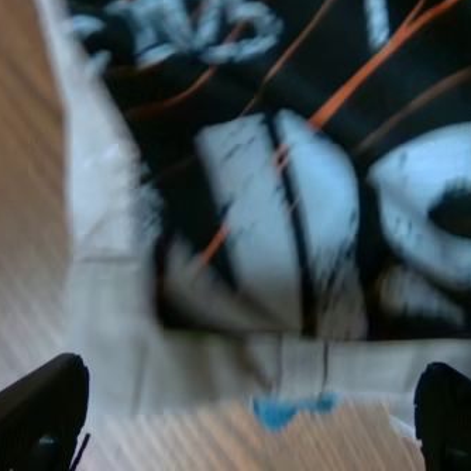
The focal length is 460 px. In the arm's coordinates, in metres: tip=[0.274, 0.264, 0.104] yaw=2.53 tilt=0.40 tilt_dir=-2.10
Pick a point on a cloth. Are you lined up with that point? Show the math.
Cloth: pixel (387, 158)
Going straight down, the gripper lands at: (261, 285)
Gap right in the picture ~ 0.051 m
Gap up in the picture ~ 0.053 m
Picture right, in the arm's axes = (cos(yaw), sin(yaw)) = (cos(2.53), sin(2.53)) = (-0.819, 0.574)
Picture up, in the arm's axes = (-sin(yaw), cos(yaw)) = (-0.574, -0.819)
Move = gap right * picture right + gap up * picture up = 0.051 * (-0.819, 0.574) + 0.053 * (-0.574, -0.819) = (-0.072, -0.014) m
New position = tip + move = (0.274, 0.264) + (-0.072, -0.014) = (0.202, 0.250) m
Distance to move = sqrt((-0.072)**2 + (-0.014)**2) = 0.073 m
Lined up (within 0.02 m)? 0.073 >= 0.02, so no
